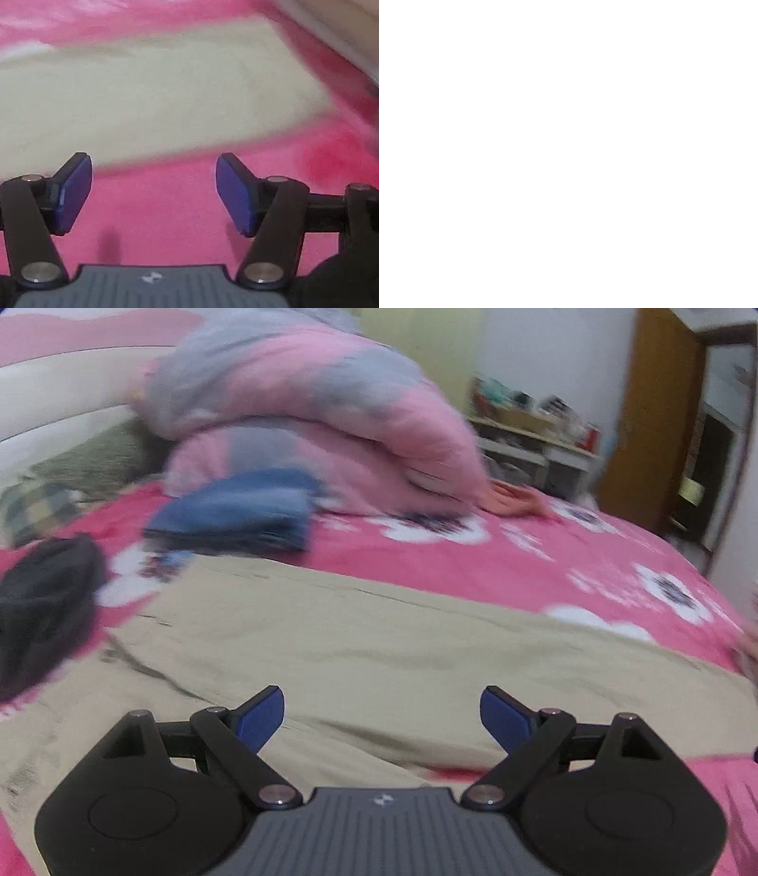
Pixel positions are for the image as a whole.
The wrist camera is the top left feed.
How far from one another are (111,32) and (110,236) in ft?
0.92

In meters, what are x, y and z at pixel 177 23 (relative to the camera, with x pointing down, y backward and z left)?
(-0.141, -0.398, 0.011)

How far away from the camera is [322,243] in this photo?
162 millimetres

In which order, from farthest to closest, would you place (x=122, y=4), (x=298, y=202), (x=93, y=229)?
1. (x=122, y=4)
2. (x=93, y=229)
3. (x=298, y=202)

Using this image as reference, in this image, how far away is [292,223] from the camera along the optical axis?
0.08m

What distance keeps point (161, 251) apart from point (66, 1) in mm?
484

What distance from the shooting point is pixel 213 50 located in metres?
0.33

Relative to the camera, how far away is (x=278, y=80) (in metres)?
0.28

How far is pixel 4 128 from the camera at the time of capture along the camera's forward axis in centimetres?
27.0

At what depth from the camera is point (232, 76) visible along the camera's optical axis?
0.962 feet

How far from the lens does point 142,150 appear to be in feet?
0.78

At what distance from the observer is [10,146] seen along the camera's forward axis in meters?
0.25

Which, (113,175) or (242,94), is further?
(242,94)

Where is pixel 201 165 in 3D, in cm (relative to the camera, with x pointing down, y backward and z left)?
(0.7, -22.4, -0.7)

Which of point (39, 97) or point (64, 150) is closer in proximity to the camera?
point (64, 150)

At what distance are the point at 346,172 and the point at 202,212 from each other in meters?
0.08

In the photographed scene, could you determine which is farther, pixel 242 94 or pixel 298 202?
pixel 242 94

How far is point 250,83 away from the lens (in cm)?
28.1

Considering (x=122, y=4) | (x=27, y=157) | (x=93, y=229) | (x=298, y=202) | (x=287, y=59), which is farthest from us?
(x=122, y=4)

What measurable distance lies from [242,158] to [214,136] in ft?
0.09

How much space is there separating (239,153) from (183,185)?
0.132ft

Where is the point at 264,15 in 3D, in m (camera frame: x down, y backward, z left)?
(-0.151, -0.397, -0.086)

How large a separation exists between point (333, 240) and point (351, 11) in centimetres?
19.4
